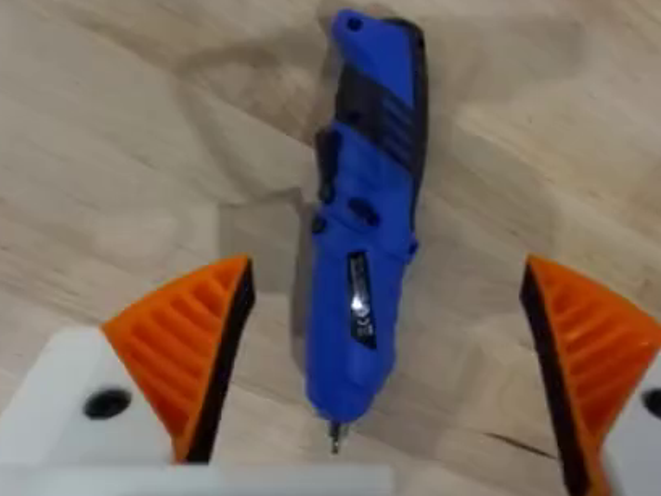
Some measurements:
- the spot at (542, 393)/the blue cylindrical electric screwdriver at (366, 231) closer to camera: the blue cylindrical electric screwdriver at (366, 231)
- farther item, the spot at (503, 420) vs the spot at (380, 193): the spot at (503, 420)
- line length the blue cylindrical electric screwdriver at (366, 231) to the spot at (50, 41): 17.0 cm
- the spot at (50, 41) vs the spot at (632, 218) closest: the spot at (50, 41)
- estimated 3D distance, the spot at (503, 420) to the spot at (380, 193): 18.2 cm
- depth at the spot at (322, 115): 30.0 cm
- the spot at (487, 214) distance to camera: 32.4 cm
